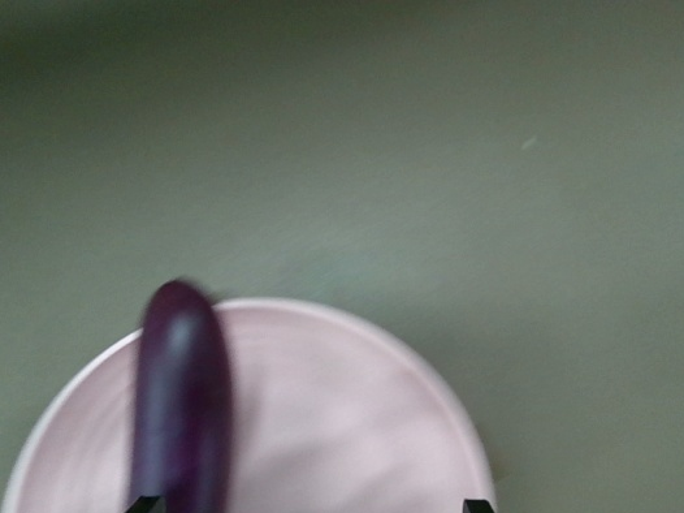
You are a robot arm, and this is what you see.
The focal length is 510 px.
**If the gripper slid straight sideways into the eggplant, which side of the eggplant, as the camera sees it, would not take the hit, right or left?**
left

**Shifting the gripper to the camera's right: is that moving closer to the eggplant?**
no

